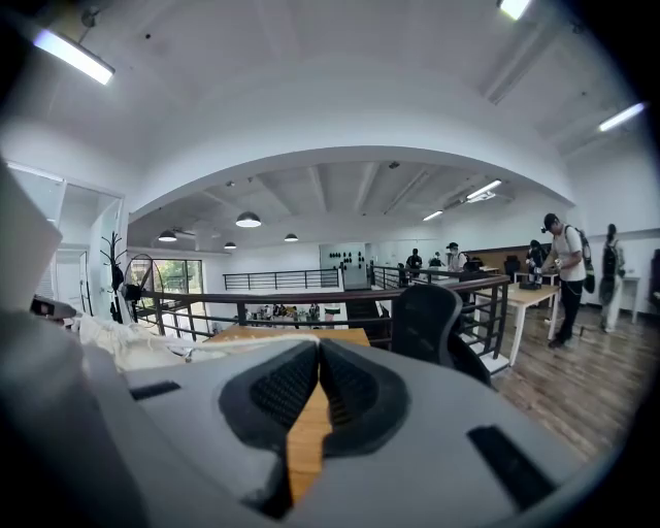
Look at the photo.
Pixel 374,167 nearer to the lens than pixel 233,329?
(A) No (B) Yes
(A)
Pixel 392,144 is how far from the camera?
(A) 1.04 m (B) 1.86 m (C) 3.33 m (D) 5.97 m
(A)
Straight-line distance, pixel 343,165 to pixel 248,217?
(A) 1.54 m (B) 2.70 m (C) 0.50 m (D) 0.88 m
(B)
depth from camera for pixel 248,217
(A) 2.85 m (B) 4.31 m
(A)
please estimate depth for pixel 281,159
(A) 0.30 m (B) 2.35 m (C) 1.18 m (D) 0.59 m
(C)
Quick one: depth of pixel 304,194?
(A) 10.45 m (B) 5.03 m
(B)
